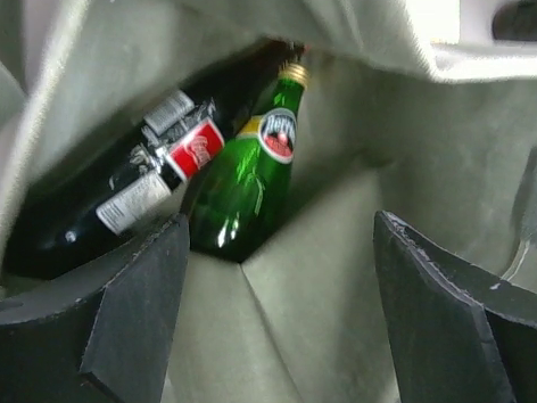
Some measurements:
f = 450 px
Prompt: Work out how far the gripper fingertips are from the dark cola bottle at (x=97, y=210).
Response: About 8.3 inches

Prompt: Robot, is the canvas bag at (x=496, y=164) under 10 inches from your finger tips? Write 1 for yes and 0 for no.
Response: 1

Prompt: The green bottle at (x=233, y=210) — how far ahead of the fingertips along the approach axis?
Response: About 4.6 inches

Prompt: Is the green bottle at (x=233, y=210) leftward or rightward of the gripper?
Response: Left

